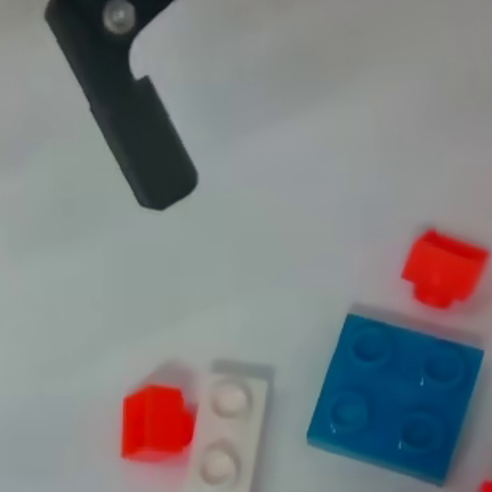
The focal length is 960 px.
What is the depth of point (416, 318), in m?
0.229
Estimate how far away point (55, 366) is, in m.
0.246
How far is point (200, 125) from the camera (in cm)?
25.4
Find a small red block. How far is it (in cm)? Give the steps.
Pixel: (443, 267)
Edges: (408, 257), (476, 285)
Size in the image = sqrt((476 - 408)**2 + (285 - 257)**2) = 74 px
Real size ~ 1.6 cm
Depth = focal length * real size / size in the image = 960 * 1.6 / 74 = 20.8 cm
